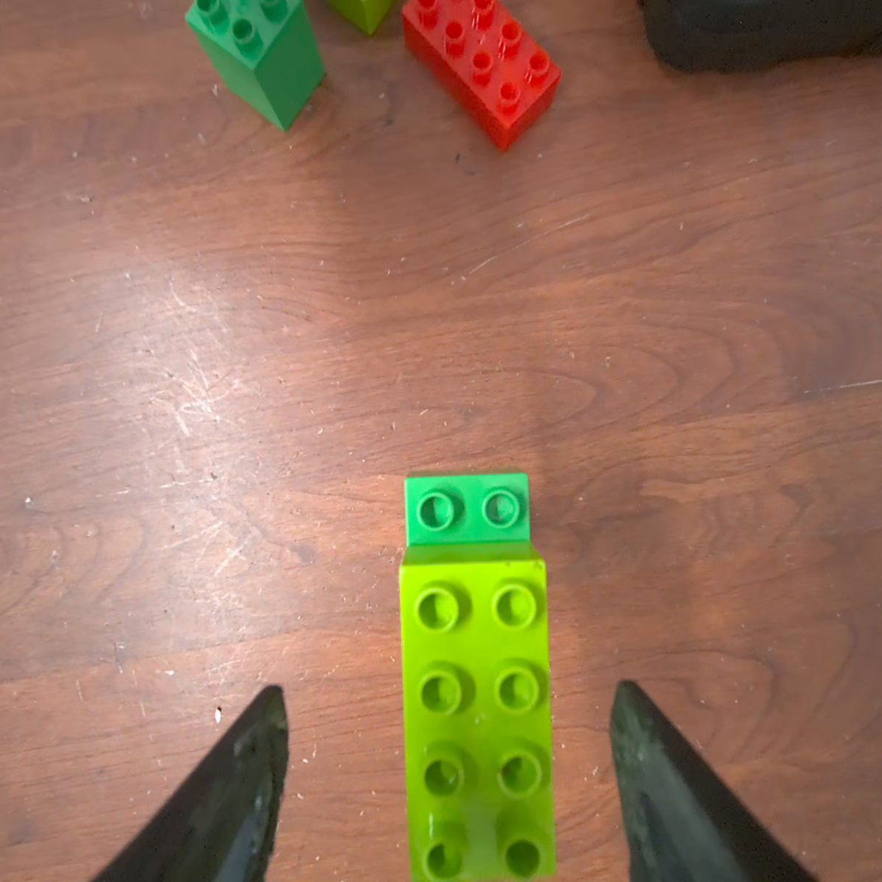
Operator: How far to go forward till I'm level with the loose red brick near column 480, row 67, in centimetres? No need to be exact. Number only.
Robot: 18
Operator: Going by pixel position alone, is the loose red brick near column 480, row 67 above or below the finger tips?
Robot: above
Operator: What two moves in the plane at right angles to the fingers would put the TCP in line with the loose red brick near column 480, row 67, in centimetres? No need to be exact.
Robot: right: 1 / up: 12
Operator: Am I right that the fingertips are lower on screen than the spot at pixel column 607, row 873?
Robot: no
